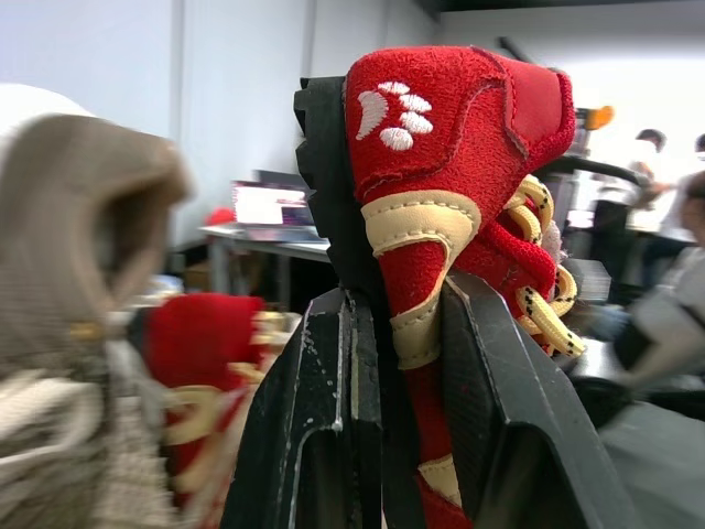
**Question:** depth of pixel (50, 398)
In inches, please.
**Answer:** ~6.1 inches.

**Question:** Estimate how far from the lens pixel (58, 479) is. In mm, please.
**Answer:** ~166 millimetres.

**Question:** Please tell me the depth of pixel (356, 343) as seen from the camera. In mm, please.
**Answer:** ~73 millimetres.

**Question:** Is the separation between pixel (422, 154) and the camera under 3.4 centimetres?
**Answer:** No.

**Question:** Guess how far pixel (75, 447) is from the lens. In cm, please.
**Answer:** ~16.8 centimetres.

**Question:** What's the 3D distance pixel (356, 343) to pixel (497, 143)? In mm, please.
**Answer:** ~49 millimetres.

